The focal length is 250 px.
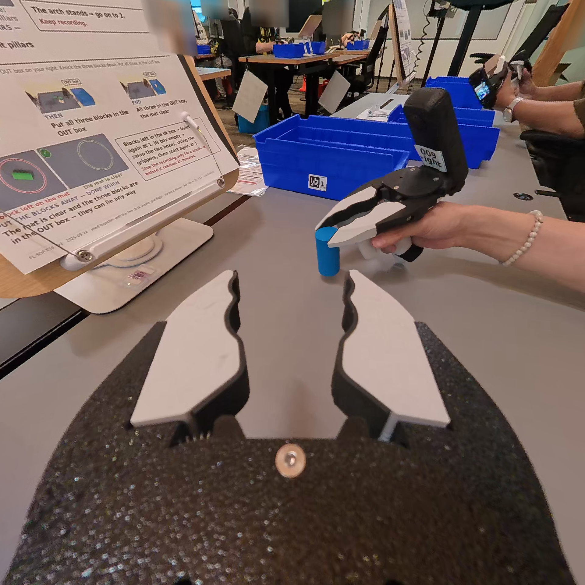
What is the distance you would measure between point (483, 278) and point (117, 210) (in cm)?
47.4

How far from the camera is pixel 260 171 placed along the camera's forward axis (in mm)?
627

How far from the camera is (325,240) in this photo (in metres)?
0.292

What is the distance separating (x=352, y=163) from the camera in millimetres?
445

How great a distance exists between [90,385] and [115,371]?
0.252 meters

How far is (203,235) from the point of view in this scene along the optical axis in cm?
43.1

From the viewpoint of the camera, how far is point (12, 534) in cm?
17.9

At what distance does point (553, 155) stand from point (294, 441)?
4.055 ft

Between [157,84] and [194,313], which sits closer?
[194,313]

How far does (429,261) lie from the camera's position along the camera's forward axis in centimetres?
38.0

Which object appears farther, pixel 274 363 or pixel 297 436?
pixel 274 363

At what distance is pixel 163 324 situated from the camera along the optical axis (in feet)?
0.288

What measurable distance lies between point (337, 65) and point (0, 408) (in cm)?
458.5

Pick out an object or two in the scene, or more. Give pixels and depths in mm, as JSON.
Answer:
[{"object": "blue bin", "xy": [329, 158], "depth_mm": 457}]

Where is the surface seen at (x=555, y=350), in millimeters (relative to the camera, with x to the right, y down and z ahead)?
(292, 64, 272)

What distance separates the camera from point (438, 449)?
0.178 ft

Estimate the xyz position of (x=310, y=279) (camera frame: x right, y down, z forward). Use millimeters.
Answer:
(26, -19, 358)

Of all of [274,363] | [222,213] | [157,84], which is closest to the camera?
[274,363]
